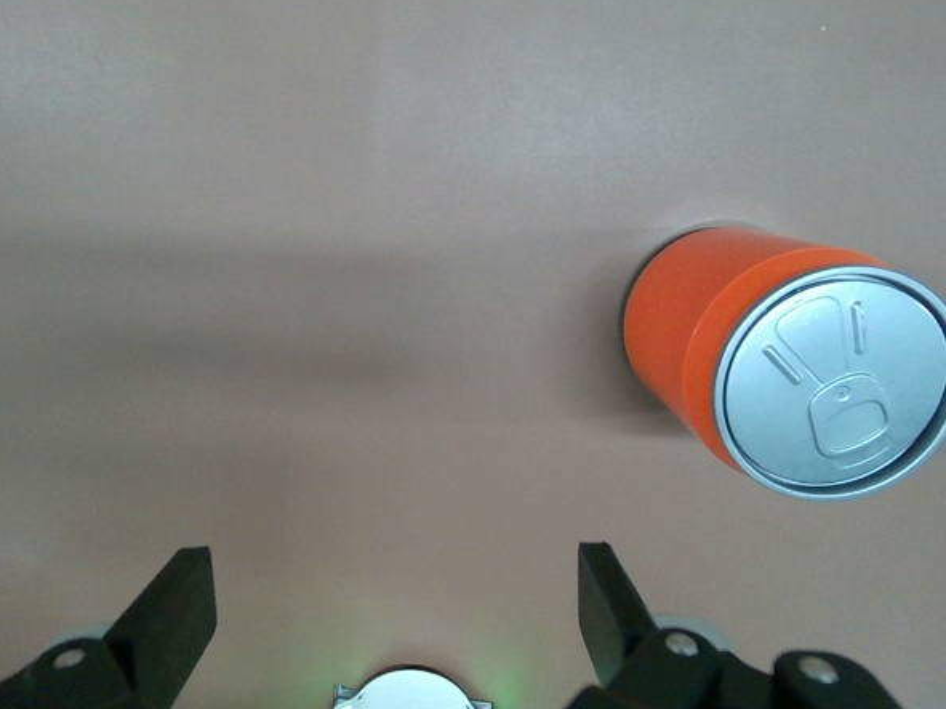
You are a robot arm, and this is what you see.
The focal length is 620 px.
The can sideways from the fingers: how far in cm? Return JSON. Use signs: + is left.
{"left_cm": -24.9}
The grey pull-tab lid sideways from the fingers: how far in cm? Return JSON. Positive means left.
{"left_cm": -27.5}
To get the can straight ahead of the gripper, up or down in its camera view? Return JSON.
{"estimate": "up"}
